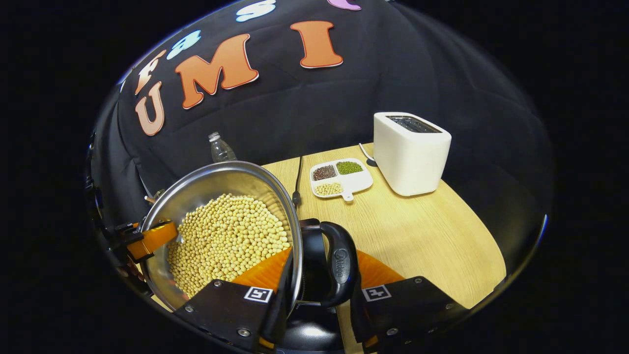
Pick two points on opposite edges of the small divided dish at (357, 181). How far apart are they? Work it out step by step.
Real span ≈ 15.0 cm
Edges: (310, 185), (371, 176)
Span in pixels = √((371 − 310)² + (185 − 176)²) = 62 px
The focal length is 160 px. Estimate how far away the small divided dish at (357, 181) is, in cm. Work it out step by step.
Distance from the camera = focal length × real span ÷ span in pixels = 160 × 15.0 ÷ 62 = 38.7 cm
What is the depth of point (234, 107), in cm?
48.0
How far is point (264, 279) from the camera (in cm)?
8.1
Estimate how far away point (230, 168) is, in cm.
19.1
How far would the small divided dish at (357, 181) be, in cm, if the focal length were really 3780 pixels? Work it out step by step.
Distance from the camera = focal length × real span ÷ span in pixels = 3780 × 15.0 ÷ 62 = 914.5 cm
